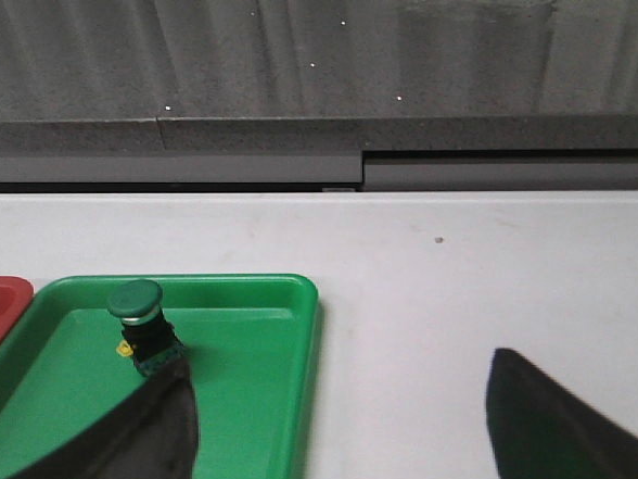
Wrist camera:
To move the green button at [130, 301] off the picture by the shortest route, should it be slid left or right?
left
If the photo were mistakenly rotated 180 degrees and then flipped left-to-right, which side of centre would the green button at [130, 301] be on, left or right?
left
